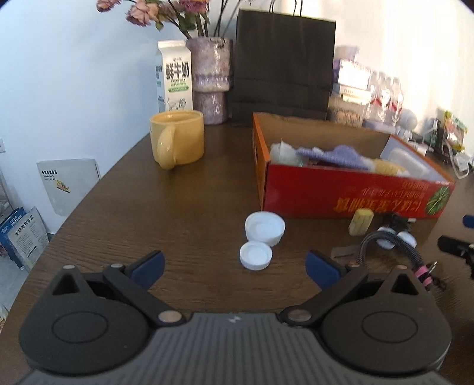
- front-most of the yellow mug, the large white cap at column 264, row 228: the large white cap
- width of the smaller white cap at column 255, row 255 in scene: 3.0 centimeters
